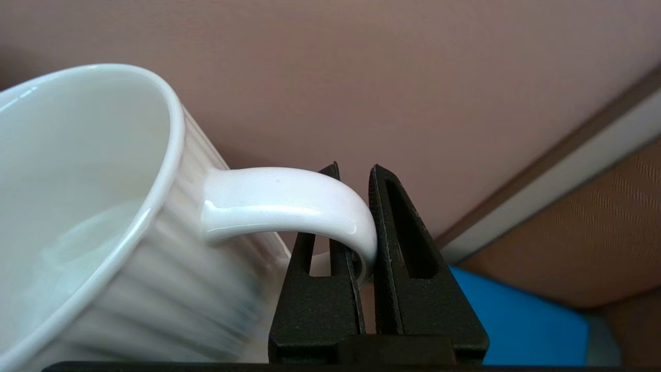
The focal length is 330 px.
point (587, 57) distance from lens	28 centimeters.
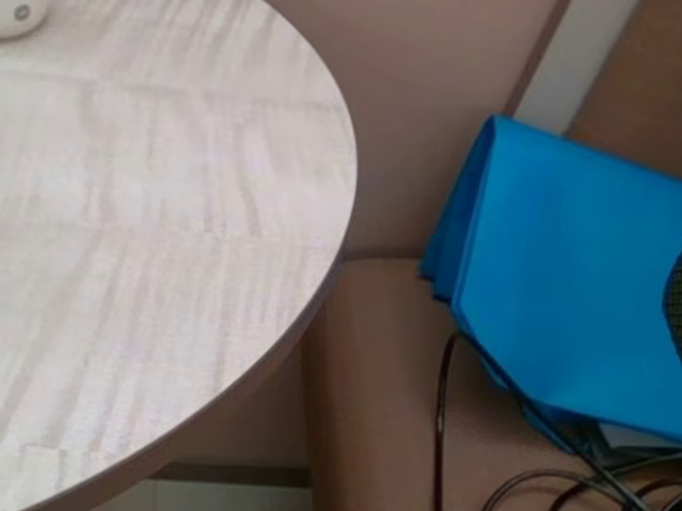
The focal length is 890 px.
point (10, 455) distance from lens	30 centimeters.
